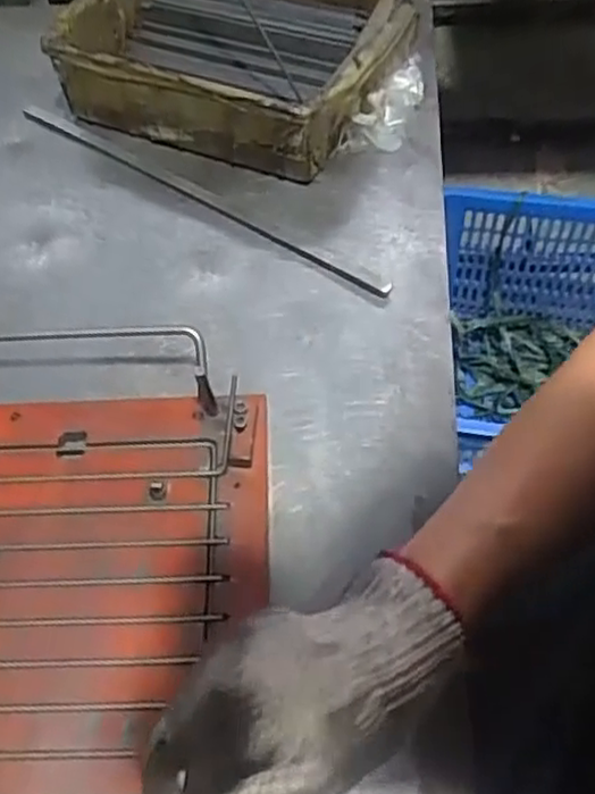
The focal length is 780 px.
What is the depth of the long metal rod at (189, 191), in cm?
60.5
